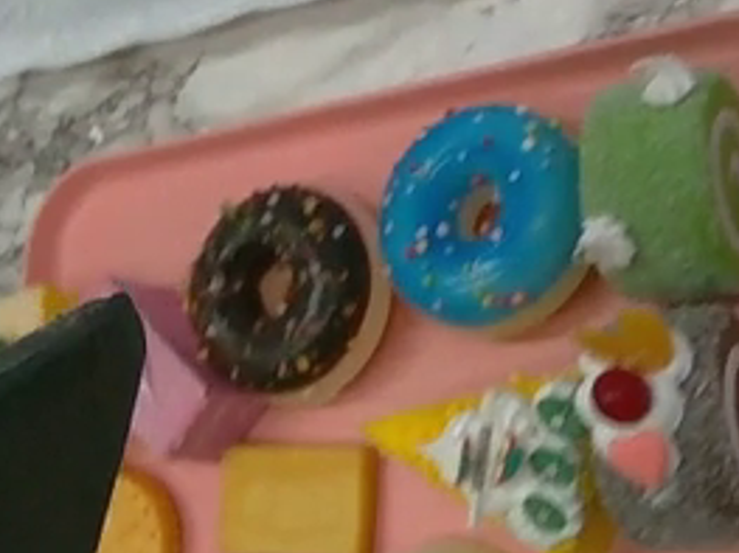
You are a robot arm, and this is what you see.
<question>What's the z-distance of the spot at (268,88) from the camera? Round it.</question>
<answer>0.40 m</answer>
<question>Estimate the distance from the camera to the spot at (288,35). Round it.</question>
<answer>0.40 m</answer>
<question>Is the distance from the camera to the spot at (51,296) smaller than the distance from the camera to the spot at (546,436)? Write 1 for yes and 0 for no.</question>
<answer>0</answer>
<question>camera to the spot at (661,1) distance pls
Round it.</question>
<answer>0.32 m</answer>
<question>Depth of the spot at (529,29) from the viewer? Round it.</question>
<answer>0.35 m</answer>
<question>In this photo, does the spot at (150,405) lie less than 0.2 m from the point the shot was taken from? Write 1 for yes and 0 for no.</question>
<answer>0</answer>
